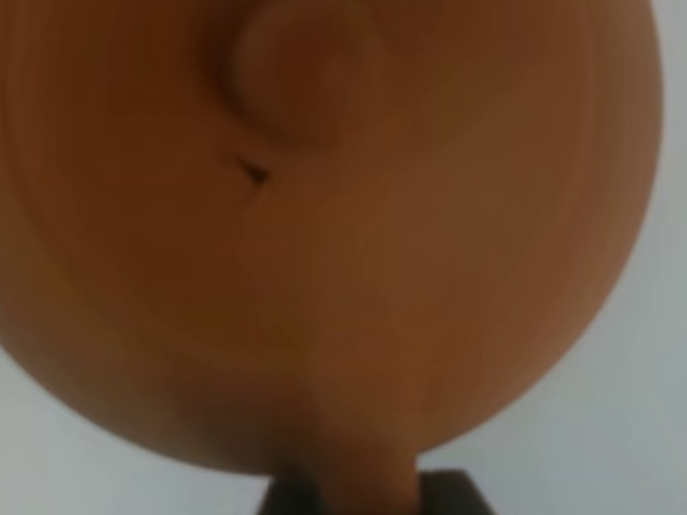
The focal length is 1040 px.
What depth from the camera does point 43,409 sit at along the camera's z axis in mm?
312

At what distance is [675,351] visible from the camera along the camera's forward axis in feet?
1.503

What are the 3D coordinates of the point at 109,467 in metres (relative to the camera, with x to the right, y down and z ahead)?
(-0.080, 0.071, 0.355)

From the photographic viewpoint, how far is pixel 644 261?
453 millimetres

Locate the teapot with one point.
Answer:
(289, 150)

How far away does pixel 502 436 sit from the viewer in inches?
18.65

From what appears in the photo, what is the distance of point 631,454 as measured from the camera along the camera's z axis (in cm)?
46.6

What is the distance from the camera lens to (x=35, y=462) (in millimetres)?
318

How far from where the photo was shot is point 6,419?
29.9 centimetres

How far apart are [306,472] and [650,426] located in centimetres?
38.0

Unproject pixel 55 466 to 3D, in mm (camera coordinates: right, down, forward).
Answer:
(-90, 66, 329)

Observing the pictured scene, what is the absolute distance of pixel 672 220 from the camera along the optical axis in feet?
1.476
